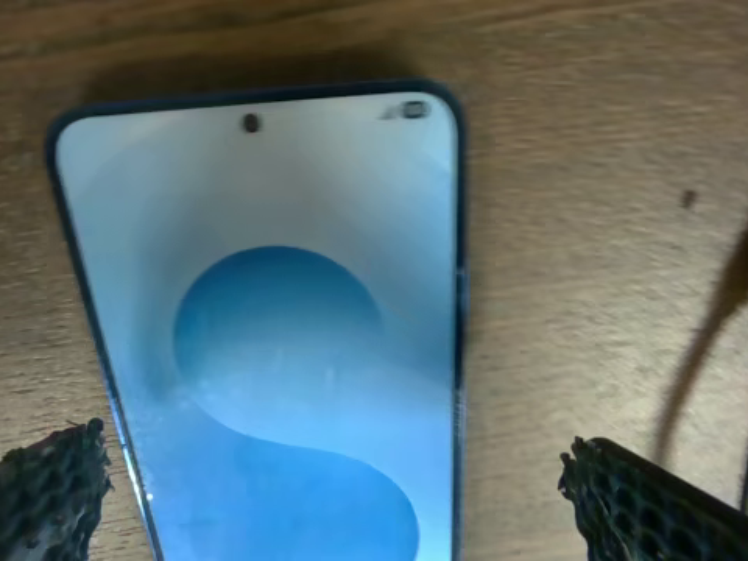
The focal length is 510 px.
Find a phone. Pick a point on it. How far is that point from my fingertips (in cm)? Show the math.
Where the fingertips would meet: pixel (341, 460), depth ≈ 9.5 cm
Phone: pixel (261, 208), depth ≈ 9.4 cm
Forward = object depth - fingertip depth = 9.4 - 9.5 = -0.1 cm
Right of the fingertips ≈ -1.5 cm
Down from the fingertips ≈ -4.7 cm
Total distance = √(forward² + right² + down²) = √((-0.1)² + (-1.5)² + (-4.7)²) = 4.9 cm
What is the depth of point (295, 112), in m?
0.088
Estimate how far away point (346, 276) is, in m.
0.099
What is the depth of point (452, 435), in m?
0.114
